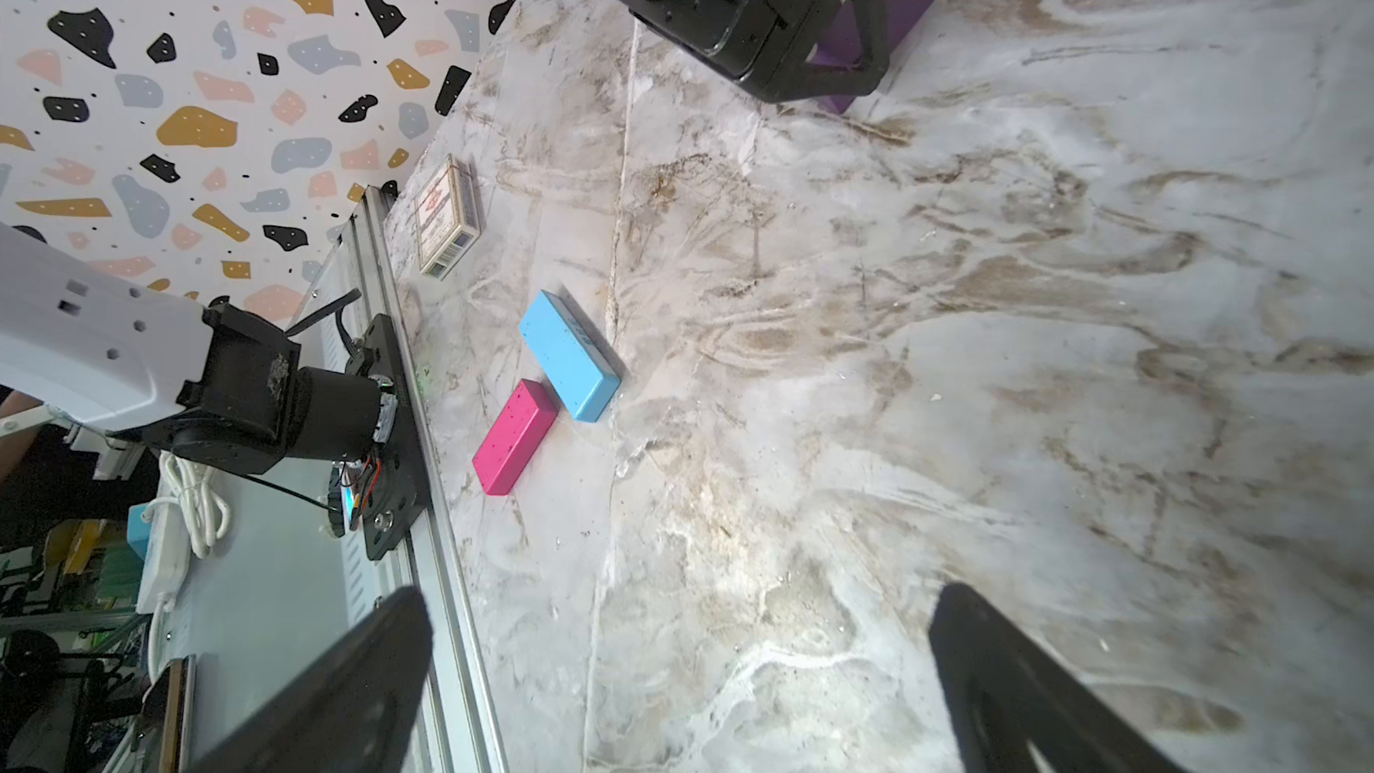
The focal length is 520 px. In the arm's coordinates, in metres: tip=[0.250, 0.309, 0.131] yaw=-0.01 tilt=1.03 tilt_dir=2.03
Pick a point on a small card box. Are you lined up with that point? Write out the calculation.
Small card box: pixel (447, 226)
Going straight down, the gripper lands at: (885, 588)
Offset right in the picture ≈ -0.301 m
Offset up in the picture ≈ 0.232 m
Picture right, in the arm's axes = (cos(yaw), sin(yaw)) = (cos(-0.01), sin(-0.01)) = (1.000, -0.010)
Picture up, in the arm's axes = (-sin(yaw), cos(yaw)) = (0.010, 1.000)
Move = offset right · picture right + offset up · picture up = -0.301 · (1.000, -0.010) + 0.232 · (0.010, 1.000) = (-0.299, 0.235) m
Goal = tip + move = (0.250, 0.309) + (-0.299, 0.235) = (-0.049, 0.544) m
Length of the move = √((-0.299)² + 0.235²) = 0.380 m
Lined up (within 0.02 m)? 0.380 ≥ 0.02, so no
